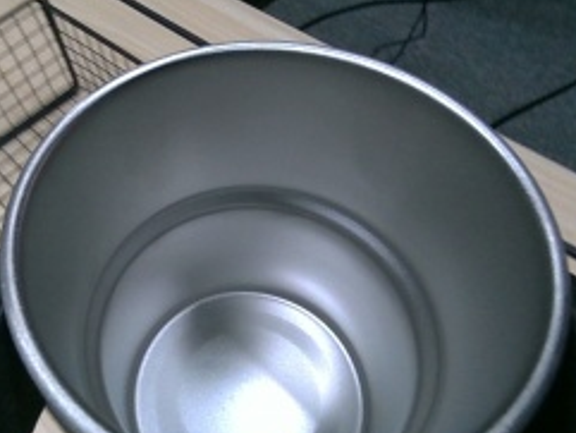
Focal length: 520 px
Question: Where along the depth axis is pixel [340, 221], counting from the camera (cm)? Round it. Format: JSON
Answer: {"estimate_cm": 11}

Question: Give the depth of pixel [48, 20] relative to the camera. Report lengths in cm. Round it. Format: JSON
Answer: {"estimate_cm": 32}

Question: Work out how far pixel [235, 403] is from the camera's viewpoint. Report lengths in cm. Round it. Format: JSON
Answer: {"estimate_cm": 11}

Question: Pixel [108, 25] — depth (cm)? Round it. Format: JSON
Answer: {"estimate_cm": 42}

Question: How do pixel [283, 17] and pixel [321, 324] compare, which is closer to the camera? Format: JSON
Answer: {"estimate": "pixel [321, 324]"}

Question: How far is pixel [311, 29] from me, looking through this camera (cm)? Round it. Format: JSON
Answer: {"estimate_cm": 142}

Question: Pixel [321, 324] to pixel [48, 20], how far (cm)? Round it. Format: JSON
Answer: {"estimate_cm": 30}

